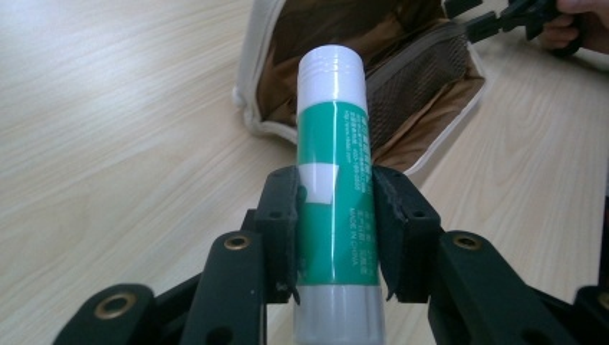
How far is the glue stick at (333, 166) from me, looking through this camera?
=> About 0.096 meters
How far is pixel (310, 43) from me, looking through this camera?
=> About 0.229 meters
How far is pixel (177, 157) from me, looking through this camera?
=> About 0.193 meters
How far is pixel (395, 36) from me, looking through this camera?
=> About 0.300 meters
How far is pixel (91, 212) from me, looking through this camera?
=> About 0.164 meters
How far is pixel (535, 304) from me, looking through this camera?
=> About 0.053 meters
